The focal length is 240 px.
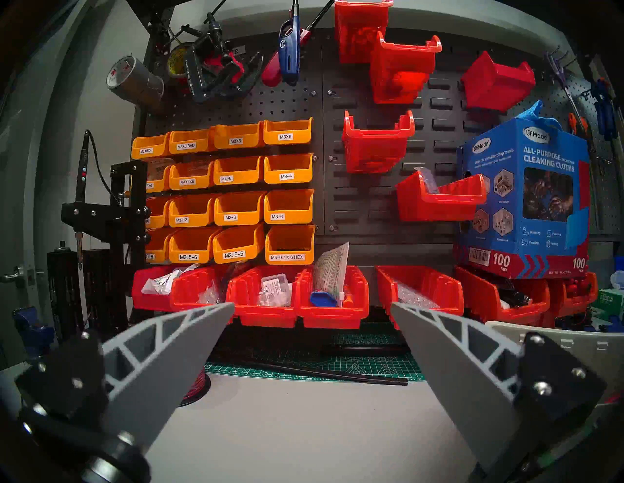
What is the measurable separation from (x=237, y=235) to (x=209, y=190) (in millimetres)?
122

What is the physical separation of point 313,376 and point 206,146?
0.462m

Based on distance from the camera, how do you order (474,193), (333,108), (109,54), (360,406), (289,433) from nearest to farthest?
(289,433), (360,406), (474,193), (333,108), (109,54)

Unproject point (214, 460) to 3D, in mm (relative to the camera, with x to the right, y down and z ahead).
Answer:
(-97, 220, 195)

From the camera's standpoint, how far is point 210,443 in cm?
21.9

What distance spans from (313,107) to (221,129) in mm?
205

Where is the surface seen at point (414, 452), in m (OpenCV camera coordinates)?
(0.106, 0.217, 0.203)

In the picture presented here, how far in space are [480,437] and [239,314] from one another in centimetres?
33.5

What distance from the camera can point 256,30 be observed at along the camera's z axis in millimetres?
613

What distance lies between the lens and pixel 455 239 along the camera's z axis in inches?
18.64

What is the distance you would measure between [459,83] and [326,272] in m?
0.526

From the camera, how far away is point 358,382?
1.120ft

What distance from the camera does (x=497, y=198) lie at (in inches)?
13.34

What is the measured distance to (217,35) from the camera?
374 mm

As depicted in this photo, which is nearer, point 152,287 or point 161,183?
point 152,287

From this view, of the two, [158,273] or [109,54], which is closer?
[158,273]

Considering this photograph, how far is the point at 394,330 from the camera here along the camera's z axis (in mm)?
504

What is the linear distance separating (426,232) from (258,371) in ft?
1.391

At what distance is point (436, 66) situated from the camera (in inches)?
18.88

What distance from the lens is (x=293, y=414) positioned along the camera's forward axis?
0.274 metres

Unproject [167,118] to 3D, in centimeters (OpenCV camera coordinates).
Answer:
(-36.0, -30.9, 54.1)

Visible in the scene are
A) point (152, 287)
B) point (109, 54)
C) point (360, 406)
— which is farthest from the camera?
point (109, 54)

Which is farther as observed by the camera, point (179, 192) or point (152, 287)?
point (179, 192)
